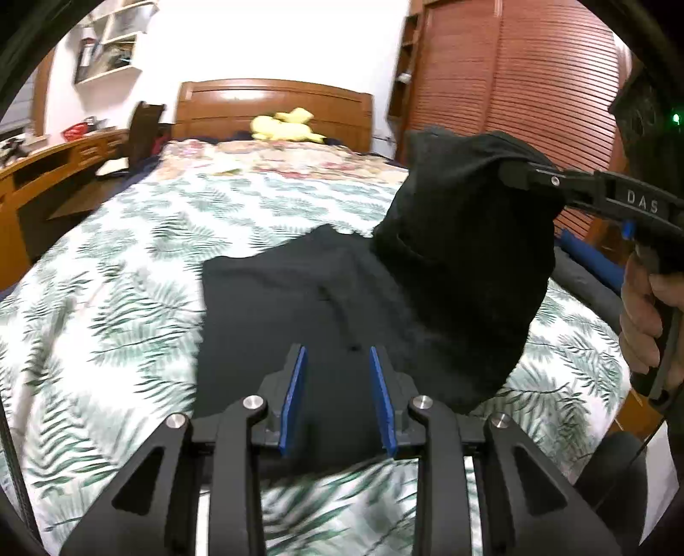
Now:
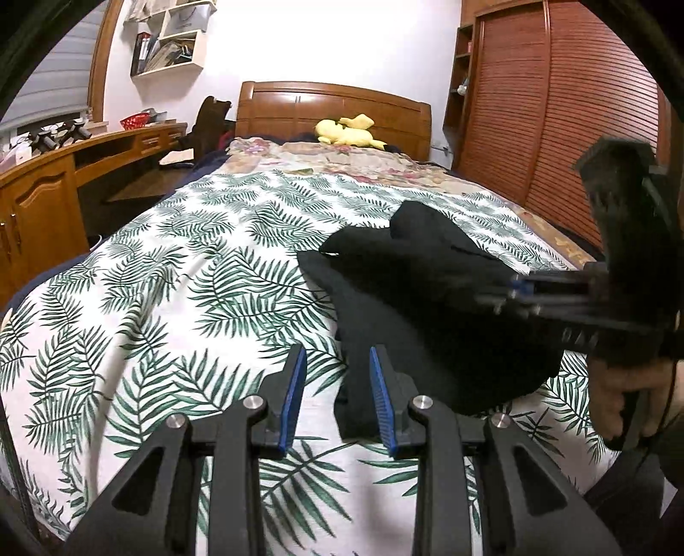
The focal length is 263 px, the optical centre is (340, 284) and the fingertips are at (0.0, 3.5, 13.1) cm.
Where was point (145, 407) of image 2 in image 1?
[45, 443]
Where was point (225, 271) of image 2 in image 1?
[118, 295]
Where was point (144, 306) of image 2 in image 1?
[46, 340]
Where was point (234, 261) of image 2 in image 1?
[128, 283]
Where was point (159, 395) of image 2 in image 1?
[54, 431]
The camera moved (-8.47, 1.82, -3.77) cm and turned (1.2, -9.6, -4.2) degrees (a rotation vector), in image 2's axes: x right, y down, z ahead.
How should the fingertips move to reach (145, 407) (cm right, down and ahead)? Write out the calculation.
In image 1: (45, 443)
Lens distortion: too large to triangulate
Estimated depth ≈ 14.8 cm
Right of the camera ≈ -15.3 cm
Down from the camera ≈ 9.7 cm
From the fingertips = (right, down, depth) − fingertips = (-15.3, 9.7, 14.8) − (0.0, 3.5, 13.1) = (-15.3, 6.2, 1.7) cm
Between the fingers? no
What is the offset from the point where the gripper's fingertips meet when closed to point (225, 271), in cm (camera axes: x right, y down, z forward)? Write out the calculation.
In image 1: (118, 295)
Lens distortion: too large to triangulate
Estimated depth ≈ 32.4 cm
Right of the camera ≈ -15.1 cm
Down from the camera ≈ -1.7 cm
From the fingertips = (right, down, depth) − fingertips = (-15.1, -1.7, 32.4) − (0.0, 3.5, 13.1) = (-15.1, -5.2, 19.3) cm
Between the fingers? no
